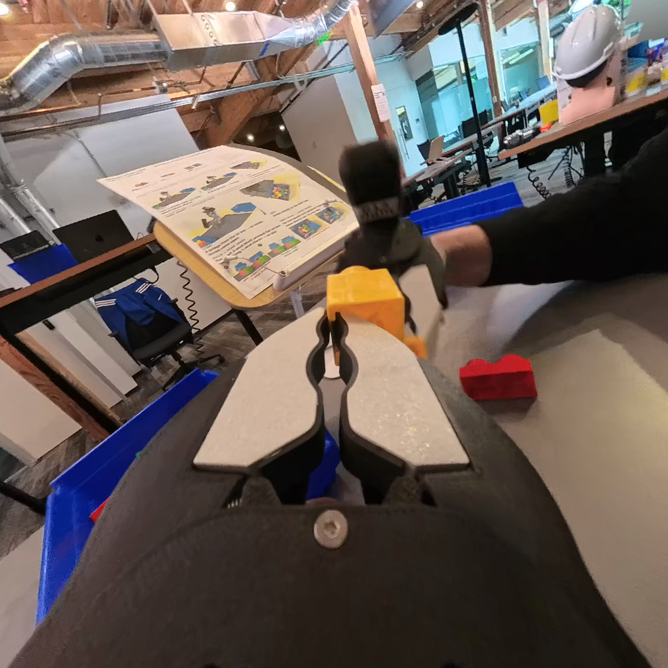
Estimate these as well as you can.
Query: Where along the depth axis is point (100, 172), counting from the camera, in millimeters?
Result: Depth: 3557mm.
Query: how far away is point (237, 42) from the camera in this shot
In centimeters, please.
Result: 292.8cm from the camera.
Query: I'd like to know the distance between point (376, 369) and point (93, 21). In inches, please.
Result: They're about 196.3in apart.
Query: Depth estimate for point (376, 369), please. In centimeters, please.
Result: 9.0cm.
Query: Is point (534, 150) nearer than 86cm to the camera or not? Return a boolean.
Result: False
